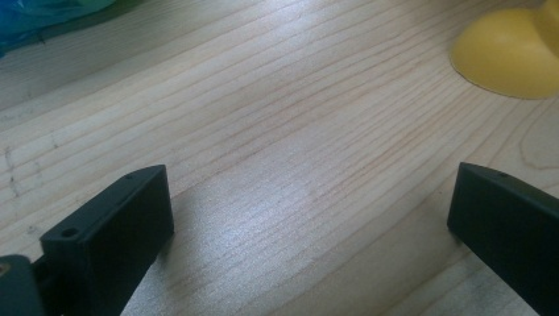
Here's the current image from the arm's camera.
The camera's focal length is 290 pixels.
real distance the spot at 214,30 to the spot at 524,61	0.13 meters
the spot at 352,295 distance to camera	0.09 meters
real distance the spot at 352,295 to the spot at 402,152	0.06 meters
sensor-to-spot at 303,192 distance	0.10 meters
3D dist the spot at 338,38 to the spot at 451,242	0.10 meters
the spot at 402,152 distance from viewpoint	0.11 meters
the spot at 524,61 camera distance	0.11 meters
